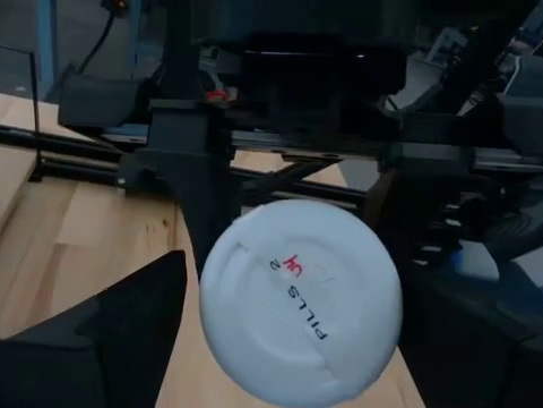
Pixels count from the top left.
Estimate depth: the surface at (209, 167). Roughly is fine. The camera is 5 inches from the surface at (209, 167).
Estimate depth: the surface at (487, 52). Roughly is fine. The camera is 19 inches from the surface at (487, 52).
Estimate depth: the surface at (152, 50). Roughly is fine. The camera is 86 inches from the surface at (152, 50).
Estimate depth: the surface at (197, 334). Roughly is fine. The camera is 16 inches from the surface at (197, 334).
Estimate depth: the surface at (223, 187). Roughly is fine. The camera is 5 inches from the surface at (223, 187).
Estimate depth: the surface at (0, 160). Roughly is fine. The camera is 17 inches from the surface at (0, 160).
